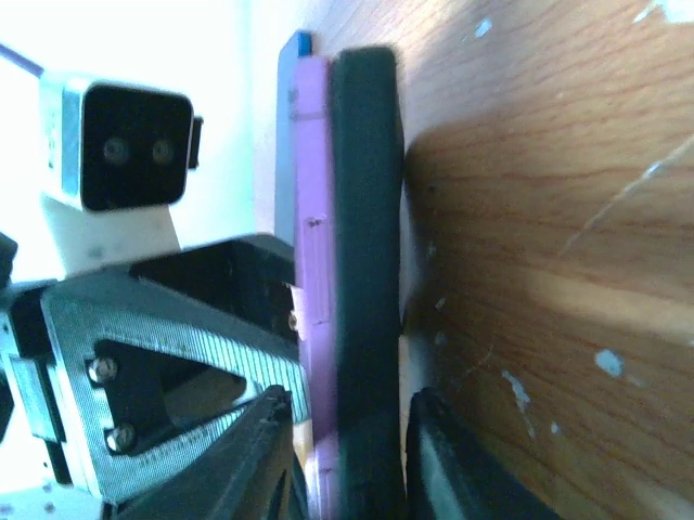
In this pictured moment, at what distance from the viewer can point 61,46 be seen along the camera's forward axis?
559mm

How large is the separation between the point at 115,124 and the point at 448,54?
0.11m

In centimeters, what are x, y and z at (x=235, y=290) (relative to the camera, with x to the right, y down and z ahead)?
(-4.8, 1.4, 18.5)

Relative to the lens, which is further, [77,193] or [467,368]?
[77,193]

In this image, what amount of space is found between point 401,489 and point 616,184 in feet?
0.23

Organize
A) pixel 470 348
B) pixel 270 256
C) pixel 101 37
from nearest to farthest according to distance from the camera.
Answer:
pixel 470 348
pixel 270 256
pixel 101 37

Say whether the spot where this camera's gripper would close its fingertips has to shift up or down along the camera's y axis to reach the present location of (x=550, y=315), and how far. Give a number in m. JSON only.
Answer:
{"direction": "up", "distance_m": 0.021}

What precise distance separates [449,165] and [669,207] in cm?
6.1

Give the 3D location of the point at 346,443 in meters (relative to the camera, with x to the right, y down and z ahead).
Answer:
(0.000, 0.038, 0.086)

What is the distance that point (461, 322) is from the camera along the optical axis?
0.12 metres

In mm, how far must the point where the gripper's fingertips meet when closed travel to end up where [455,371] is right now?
37

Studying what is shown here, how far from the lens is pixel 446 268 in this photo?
0.397 ft

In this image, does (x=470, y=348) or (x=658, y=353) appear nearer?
(x=658, y=353)

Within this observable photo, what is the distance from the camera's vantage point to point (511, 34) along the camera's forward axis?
0.300 feet

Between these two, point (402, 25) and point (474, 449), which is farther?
point (402, 25)

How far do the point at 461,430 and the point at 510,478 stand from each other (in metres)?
0.01

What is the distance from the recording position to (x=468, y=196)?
0.11 metres

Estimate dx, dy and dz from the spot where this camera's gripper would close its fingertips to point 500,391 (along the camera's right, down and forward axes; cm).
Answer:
(3.5, -0.1, 0.5)

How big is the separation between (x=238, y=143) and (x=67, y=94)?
1.754 ft

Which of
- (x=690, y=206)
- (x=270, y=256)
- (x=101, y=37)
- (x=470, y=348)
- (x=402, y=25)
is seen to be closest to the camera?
(x=690, y=206)

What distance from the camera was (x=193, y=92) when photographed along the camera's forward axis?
618mm

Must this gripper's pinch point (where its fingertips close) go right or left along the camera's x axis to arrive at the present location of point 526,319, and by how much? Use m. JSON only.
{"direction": "right", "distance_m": 0.037}

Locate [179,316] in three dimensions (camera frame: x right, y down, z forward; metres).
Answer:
(-0.045, 0.016, 0.114)

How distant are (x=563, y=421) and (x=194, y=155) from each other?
0.16 meters

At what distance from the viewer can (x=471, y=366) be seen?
11.2cm

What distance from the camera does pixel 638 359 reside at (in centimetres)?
6.7

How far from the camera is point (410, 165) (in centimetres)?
14.0
